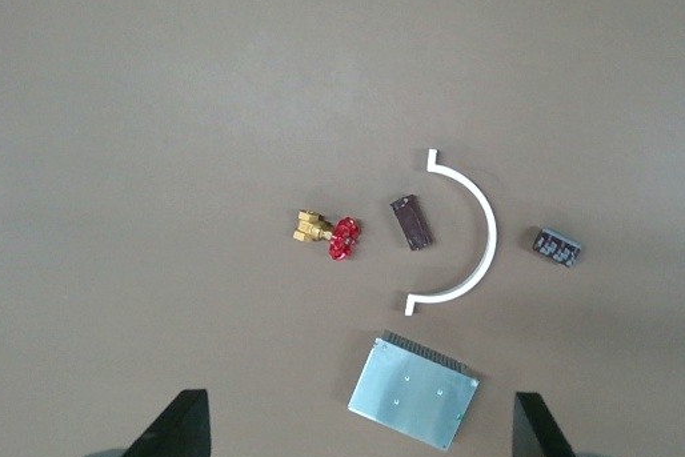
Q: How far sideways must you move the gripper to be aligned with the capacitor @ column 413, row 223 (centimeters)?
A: About 3 cm right.
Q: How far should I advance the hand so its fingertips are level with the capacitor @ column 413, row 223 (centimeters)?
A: 44 cm more.
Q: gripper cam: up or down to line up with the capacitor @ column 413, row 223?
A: Move up in the image.
